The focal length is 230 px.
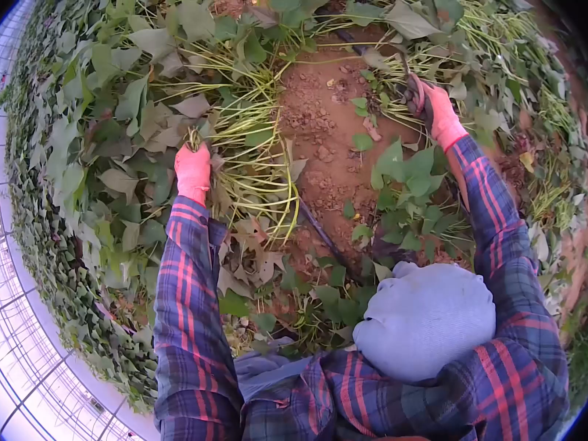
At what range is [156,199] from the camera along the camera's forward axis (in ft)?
1.341

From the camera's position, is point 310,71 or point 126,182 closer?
point 126,182

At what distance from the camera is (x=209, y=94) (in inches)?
16.74

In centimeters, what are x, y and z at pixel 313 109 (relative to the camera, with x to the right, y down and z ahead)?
(4.7, -25.8, 48.3)

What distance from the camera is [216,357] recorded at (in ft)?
0.739

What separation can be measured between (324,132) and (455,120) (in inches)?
11.98

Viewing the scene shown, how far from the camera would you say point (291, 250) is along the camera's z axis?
0.575 metres

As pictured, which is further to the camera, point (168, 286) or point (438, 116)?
point (438, 116)

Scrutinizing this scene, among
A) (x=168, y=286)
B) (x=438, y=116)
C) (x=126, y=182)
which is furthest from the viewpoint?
(x=126, y=182)

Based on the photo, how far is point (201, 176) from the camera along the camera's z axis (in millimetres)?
356

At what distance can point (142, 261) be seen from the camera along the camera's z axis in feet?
1.424

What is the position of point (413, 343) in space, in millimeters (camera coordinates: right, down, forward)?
(92, 92, 137)

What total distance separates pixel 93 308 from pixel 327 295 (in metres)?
1.280

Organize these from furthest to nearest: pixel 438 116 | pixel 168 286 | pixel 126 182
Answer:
pixel 126 182 → pixel 438 116 → pixel 168 286

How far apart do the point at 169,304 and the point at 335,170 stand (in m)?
0.440

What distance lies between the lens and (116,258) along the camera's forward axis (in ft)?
1.391

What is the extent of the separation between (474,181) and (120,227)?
63.7cm

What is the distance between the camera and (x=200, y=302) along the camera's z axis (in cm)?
26.5

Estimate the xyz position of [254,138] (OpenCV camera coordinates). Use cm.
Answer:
(-7.7, -16.4, 43.0)

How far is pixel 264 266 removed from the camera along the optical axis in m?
0.522

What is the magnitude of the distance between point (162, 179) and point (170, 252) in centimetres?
19.7

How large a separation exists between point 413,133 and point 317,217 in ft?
1.050
